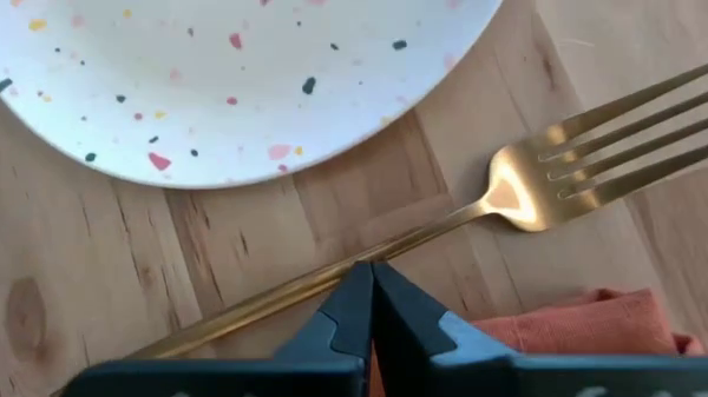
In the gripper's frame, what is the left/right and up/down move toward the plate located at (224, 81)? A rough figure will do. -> Shift 5 cm left and 5 cm up.
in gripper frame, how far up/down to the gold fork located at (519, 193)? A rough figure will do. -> Go 2 cm up.
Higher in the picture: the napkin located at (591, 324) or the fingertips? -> In the picture, the fingertips appear higher than the napkin located at (591, 324).
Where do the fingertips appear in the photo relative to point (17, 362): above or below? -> In the photo, the fingertips are above point (17, 362).
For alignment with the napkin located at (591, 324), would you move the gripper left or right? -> Hmm, right.
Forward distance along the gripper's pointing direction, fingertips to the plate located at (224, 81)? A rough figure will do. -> Roughly 4 cm ahead of the tips.
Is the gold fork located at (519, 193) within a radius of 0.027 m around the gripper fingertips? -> No.
